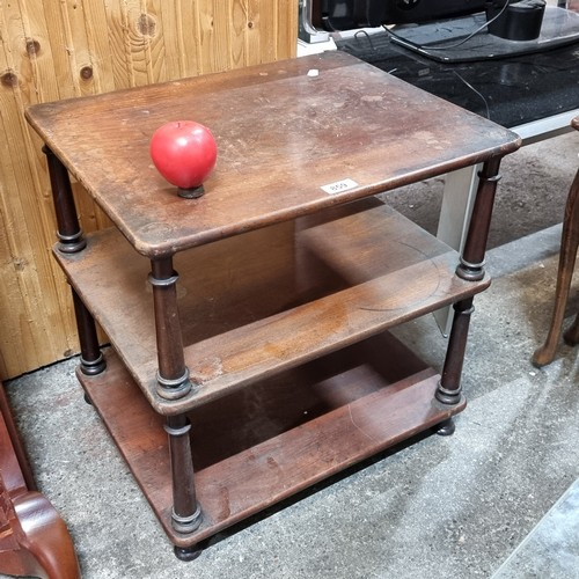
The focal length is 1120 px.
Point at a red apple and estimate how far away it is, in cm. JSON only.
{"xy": [183, 153], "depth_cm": 126.6}
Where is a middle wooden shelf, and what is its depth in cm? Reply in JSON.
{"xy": [270, 295], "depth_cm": 155.4}
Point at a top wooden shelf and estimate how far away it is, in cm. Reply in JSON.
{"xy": [263, 146], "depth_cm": 142.6}
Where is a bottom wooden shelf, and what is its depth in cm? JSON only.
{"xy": [272, 431], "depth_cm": 165.4}
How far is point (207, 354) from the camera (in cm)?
141.6
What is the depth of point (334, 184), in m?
1.343
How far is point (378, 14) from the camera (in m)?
1.766
